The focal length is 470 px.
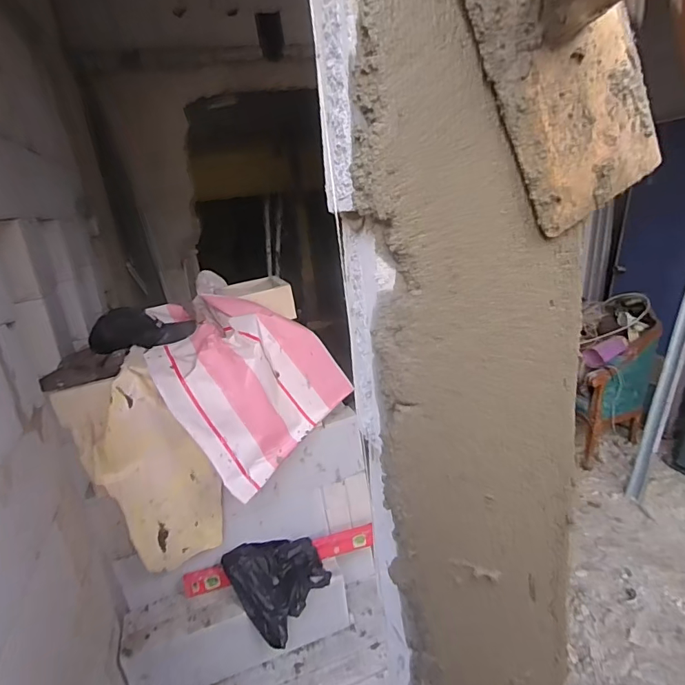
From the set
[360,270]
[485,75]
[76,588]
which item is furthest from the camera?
[76,588]

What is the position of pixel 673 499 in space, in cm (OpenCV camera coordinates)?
(160.6, 76.4, 228.1)

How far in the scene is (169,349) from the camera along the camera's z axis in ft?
3.966

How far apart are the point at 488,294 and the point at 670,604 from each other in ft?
7.031

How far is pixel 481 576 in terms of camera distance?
16.41 inches

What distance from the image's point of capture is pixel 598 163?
1.109 feet

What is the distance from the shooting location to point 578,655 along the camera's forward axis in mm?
1708

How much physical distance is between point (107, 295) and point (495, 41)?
232.4 cm

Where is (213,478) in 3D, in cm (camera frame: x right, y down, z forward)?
(-35.0, 36.9, 127.5)

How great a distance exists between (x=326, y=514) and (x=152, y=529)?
1.632 ft

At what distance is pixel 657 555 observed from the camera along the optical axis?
6.678 ft

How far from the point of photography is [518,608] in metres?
0.447

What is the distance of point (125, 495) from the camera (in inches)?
46.71

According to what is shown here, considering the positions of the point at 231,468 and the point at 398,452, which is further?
the point at 231,468

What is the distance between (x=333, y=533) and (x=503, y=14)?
4.632ft

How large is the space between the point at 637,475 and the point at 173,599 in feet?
7.247

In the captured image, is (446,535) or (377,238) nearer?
(377,238)

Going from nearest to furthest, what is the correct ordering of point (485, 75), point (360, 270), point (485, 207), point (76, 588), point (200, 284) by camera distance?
point (485, 75)
point (485, 207)
point (360, 270)
point (76, 588)
point (200, 284)

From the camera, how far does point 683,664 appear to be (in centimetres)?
160.9

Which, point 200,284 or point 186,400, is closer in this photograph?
point 186,400

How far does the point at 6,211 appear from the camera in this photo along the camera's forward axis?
43.52 inches

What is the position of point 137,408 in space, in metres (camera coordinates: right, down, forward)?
(-0.497, 0.160, 1.140)

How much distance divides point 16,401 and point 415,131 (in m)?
0.949
